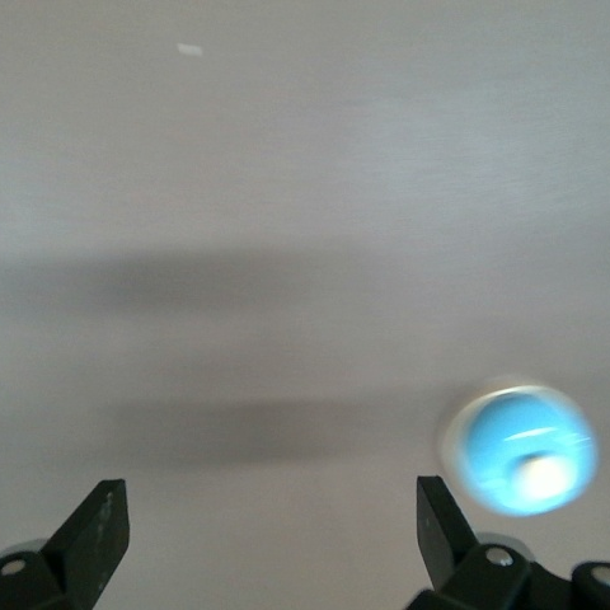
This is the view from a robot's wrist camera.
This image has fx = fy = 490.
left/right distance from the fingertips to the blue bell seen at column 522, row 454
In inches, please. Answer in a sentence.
Relative to the jaws, the side-to-side position of the blue bell seen at column 522, row 454 is 4.2 in to the right.
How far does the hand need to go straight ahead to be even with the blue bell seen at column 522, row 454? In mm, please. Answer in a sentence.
Only counting the approach direction, the blue bell seen at column 522, row 454 is forward of the fingertip plane by 47 mm.
